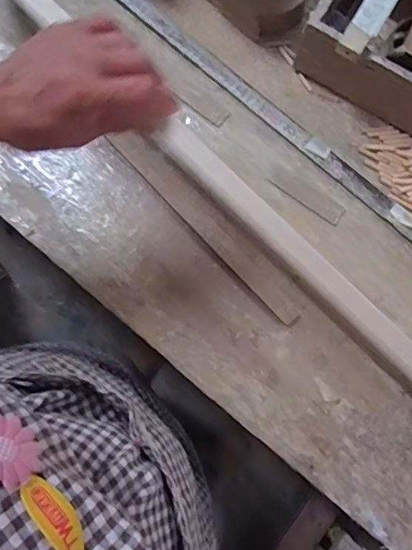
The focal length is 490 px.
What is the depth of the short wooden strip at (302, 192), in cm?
58.5
